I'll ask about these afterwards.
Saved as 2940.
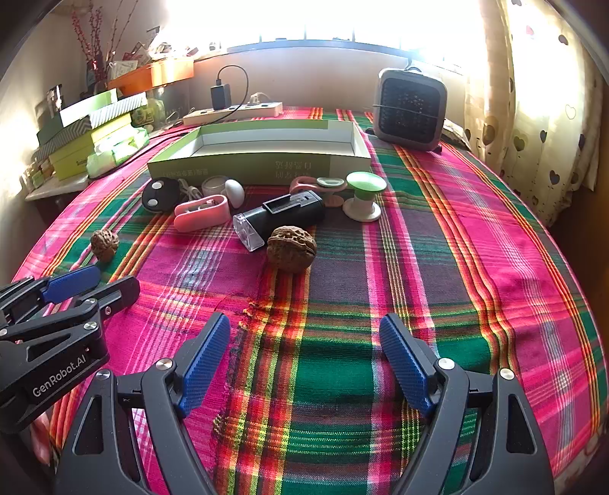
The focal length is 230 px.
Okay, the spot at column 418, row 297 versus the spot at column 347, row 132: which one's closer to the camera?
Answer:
spot at column 418, row 297
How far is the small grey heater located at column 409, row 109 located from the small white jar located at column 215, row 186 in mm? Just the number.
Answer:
304
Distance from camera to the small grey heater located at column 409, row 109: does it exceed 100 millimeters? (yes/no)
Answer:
Yes.
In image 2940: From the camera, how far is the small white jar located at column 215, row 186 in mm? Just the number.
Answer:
195
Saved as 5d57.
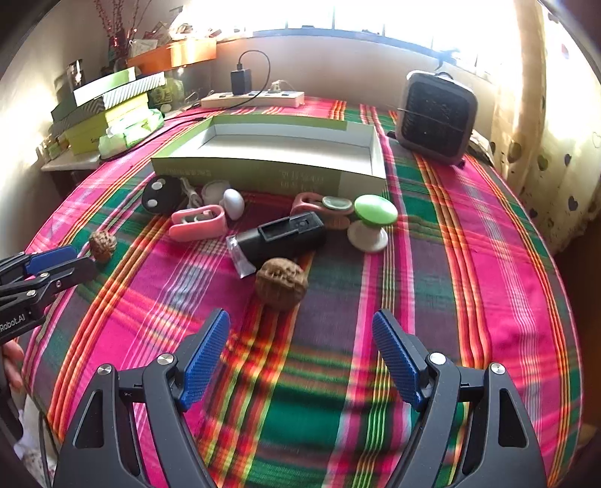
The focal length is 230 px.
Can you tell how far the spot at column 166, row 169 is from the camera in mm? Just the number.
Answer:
207
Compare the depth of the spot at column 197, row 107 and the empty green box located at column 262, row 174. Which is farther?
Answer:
spot at column 197, row 107
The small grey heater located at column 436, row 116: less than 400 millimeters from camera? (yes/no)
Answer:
Yes.
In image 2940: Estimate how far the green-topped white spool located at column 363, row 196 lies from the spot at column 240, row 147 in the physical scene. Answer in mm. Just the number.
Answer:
219
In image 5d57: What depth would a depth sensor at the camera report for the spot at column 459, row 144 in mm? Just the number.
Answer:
244
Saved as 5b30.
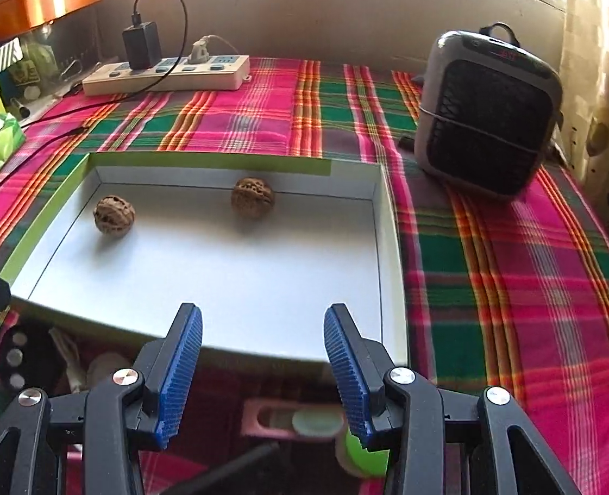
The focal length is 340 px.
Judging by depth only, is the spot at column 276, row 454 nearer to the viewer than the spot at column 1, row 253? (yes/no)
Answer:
Yes.
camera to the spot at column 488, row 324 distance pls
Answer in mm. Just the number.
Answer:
192
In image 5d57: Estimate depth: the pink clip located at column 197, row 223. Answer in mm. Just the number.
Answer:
161
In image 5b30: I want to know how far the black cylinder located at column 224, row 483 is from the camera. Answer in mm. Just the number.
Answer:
112
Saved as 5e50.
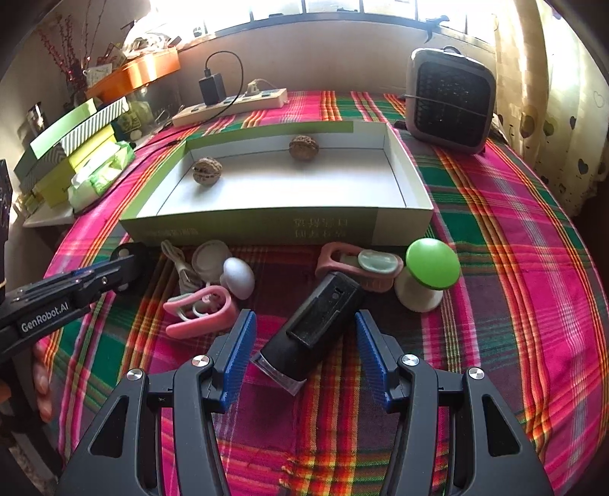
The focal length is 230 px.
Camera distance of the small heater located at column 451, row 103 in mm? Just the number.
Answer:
191
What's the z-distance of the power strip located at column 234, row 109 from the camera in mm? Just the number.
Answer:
383
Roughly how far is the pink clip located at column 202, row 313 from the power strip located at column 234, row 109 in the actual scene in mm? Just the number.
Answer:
419
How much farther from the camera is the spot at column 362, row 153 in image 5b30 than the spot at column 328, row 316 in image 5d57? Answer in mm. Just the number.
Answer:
166
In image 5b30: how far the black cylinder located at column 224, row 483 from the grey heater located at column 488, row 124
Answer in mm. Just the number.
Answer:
281
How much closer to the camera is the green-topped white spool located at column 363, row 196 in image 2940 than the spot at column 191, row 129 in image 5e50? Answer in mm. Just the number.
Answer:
207
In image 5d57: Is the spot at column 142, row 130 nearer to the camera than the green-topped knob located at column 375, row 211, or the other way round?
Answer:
green-topped knob located at column 375, row 211
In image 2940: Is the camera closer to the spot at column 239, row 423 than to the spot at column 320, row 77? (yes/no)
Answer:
Yes.
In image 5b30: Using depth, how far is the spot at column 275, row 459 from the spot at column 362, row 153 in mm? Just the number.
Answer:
260
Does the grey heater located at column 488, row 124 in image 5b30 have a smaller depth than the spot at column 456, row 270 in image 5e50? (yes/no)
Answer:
No.
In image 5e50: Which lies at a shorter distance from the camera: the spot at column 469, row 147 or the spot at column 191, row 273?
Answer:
spot at column 191, row 273
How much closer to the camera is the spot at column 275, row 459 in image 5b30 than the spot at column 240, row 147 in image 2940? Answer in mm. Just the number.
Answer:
182
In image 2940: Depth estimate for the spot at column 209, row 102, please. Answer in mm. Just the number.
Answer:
606
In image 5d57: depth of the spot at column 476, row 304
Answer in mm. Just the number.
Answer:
136
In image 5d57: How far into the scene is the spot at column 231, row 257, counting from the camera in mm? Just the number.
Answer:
163
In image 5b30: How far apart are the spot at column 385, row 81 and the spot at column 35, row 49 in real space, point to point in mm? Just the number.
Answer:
584
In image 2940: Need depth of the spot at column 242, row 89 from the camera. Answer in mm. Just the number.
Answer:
581
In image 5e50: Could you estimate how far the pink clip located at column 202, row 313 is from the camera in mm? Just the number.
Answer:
125
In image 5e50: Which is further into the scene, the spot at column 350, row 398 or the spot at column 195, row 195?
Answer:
spot at column 195, row 195
